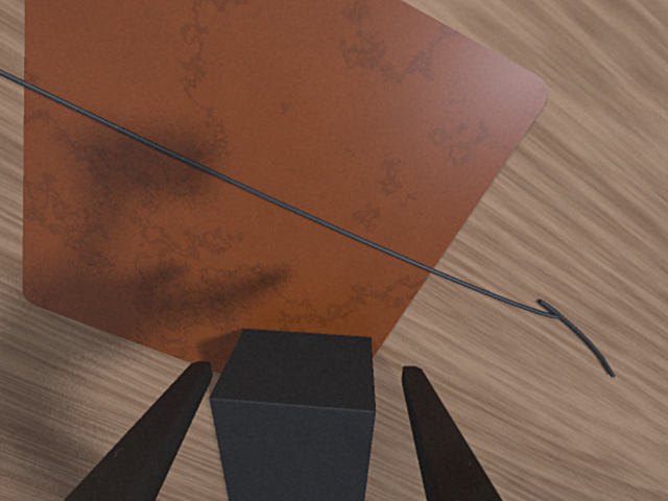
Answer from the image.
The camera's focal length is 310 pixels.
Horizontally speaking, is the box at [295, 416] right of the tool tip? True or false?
False.
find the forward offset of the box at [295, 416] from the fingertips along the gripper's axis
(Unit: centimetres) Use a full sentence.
The forward distance from the fingertips along the gripper's axis to the box at [295, 416] is 4.9 cm.
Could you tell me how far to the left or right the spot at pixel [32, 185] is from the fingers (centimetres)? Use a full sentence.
Taken left-right from the claw, the spot at pixel [32, 185] is located 18.5 cm left.
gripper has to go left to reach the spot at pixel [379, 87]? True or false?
False.
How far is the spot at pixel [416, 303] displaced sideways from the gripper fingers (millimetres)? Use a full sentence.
In the left-right direction, the spot at pixel [416, 303] is displaced from the claw by 64 mm right.
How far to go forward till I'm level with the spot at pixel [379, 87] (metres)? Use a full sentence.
Depth-wise, along the approach, the spot at pixel [379, 87] lies in front of the fingers by 0.107 m.
